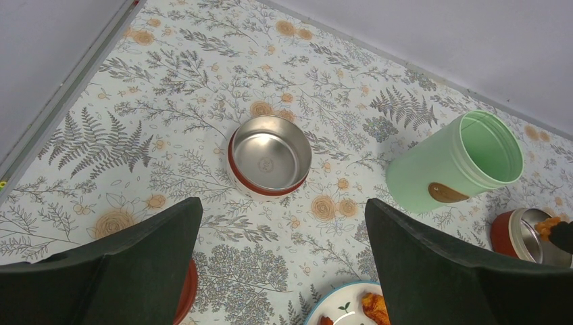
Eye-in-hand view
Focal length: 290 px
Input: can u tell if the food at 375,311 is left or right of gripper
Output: right
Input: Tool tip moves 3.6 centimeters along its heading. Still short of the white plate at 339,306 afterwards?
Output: Nope
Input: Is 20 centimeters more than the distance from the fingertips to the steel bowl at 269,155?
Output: Nope
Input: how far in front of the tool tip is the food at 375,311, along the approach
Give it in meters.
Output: 0.014
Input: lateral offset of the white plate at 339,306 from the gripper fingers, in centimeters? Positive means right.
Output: +7.0
